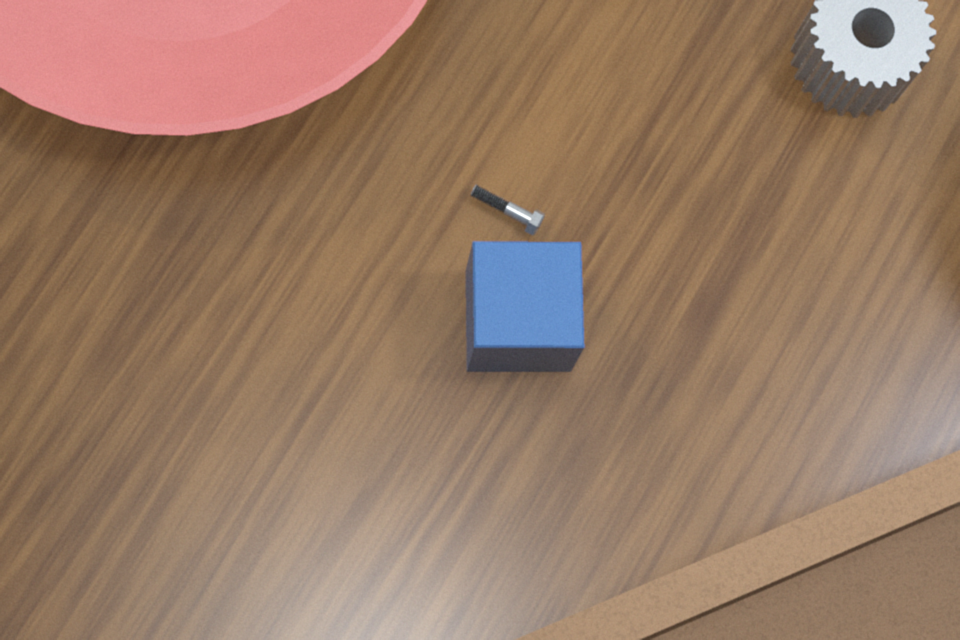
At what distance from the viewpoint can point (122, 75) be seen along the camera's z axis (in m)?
0.491

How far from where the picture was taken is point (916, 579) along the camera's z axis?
0.482m

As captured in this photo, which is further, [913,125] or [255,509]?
[913,125]

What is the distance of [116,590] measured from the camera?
46.8 cm

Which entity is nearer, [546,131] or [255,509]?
[255,509]

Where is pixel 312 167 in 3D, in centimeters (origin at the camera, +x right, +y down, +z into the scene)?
(-4.6, -4.2, 50.2)

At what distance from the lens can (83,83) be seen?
485mm

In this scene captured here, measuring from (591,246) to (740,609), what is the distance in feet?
0.348

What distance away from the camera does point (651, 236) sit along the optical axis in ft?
1.654

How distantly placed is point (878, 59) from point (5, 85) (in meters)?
0.234

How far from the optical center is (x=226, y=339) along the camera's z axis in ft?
1.599

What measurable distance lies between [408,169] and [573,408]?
0.081 meters

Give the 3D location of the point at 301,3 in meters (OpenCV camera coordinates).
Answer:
(-0.050, -0.088, 0.508)

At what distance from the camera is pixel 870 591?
480mm

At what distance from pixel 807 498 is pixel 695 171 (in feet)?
0.315

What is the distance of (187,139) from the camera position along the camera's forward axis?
0.501m
